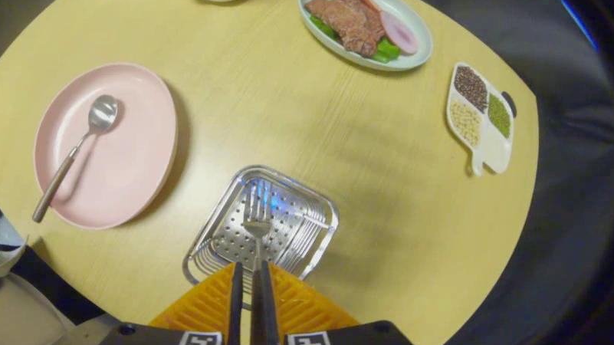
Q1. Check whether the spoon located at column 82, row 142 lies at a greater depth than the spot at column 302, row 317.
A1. Yep

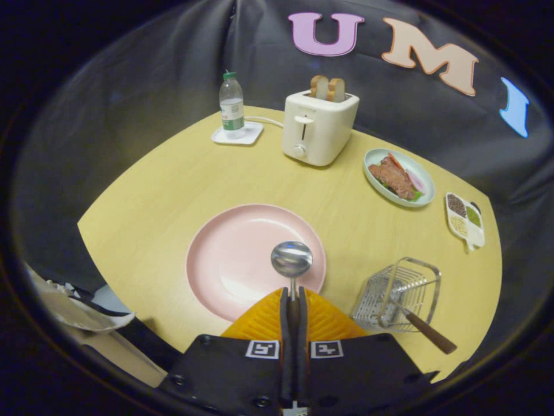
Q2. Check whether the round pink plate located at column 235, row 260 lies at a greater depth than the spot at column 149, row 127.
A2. Nope

